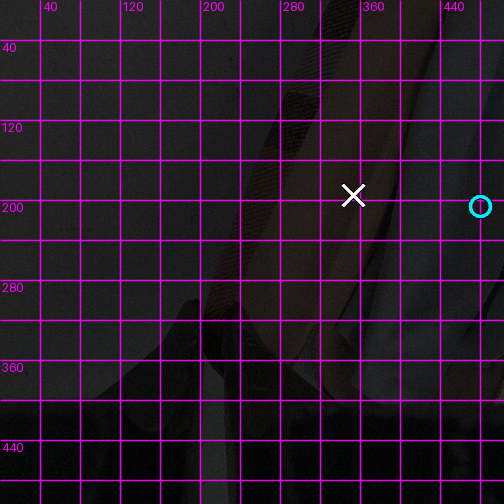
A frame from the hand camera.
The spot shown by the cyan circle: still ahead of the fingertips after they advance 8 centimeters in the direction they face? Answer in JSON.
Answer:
{"answer": false}
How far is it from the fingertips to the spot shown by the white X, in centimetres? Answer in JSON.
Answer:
{"answer_cm": 6.4}
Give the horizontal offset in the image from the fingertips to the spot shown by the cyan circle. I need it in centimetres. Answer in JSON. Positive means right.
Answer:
{"right_cm": 9.2}
